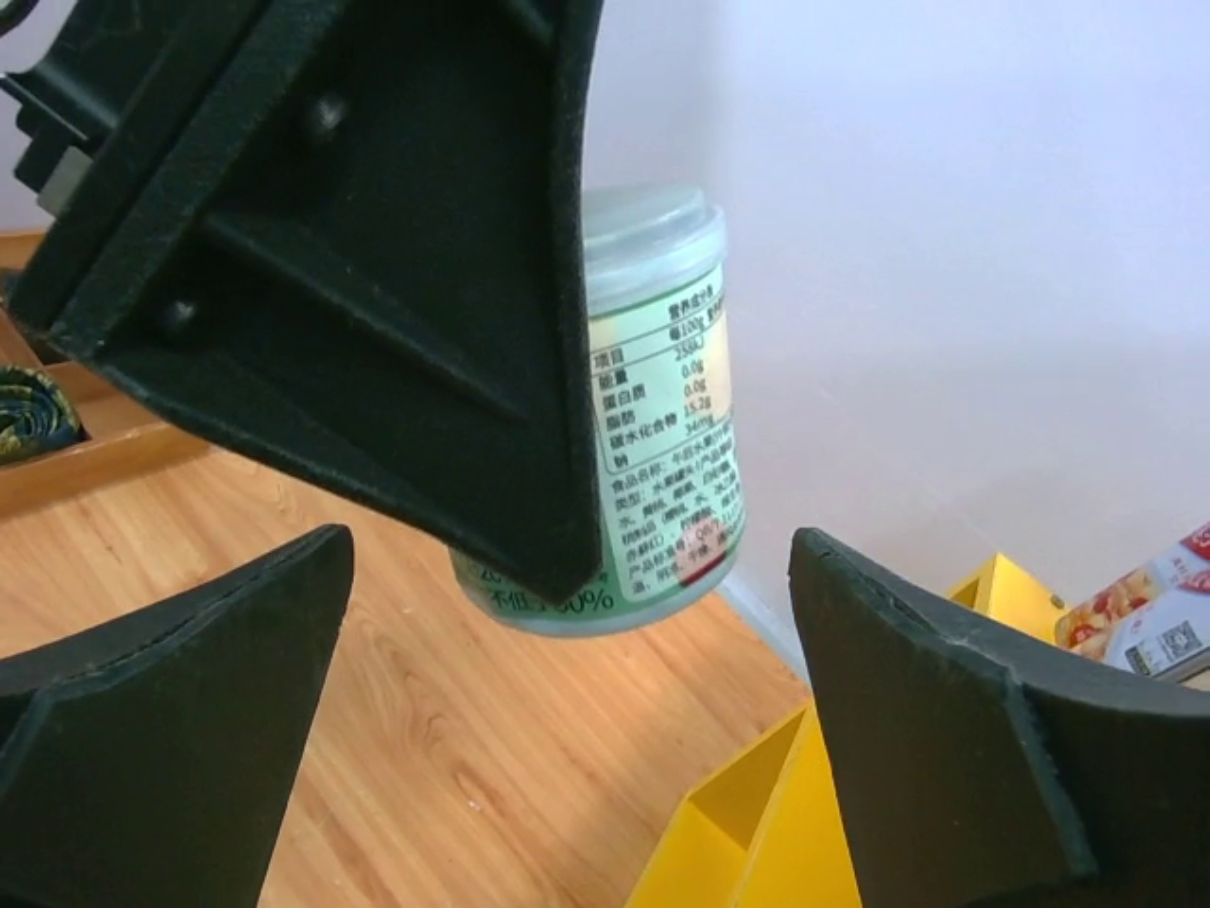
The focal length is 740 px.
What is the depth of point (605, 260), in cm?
11.1
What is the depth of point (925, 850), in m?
0.089
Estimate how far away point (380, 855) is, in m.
0.483
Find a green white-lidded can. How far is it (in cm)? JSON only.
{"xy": [653, 237], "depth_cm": 11.6}
